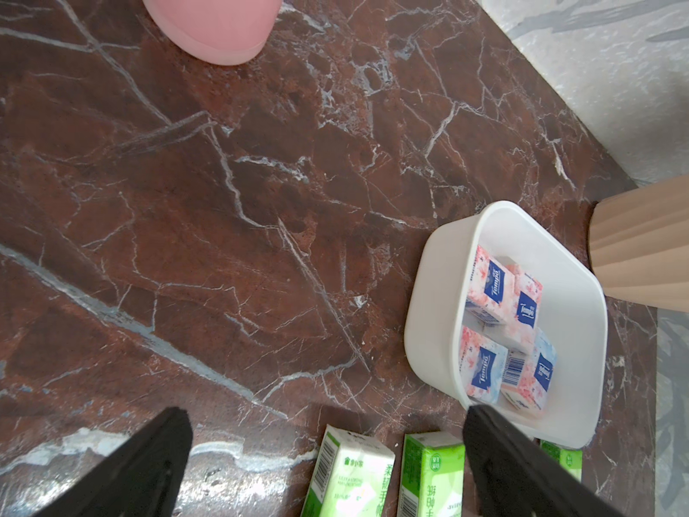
How far into the scene is the point at column 330, row 57, counting from the camera in cm? Just the number. Answer: 24.0
Please report the distance between the lens and the point at column 333, row 499. (Unit: cm) Just the number. Answer: 19.0
If I'm looking through this camera, how far away is the point at column 491, row 97 in cm? Just the number. Answer: 36.0
What's the spatial distance between the point at column 333, row 499 and the point at column 491, row 97 in cm? Just the number. Answer: 41.3
Between the point at column 183, row 418 and the point at column 117, row 44, which is further from where the shot was taken? Answer: point at column 117, row 44
Based on this photo, what's the distance between the point at column 516, row 106 and the point at column 414, row 438 in cm? Just the number. Answer: 39.2
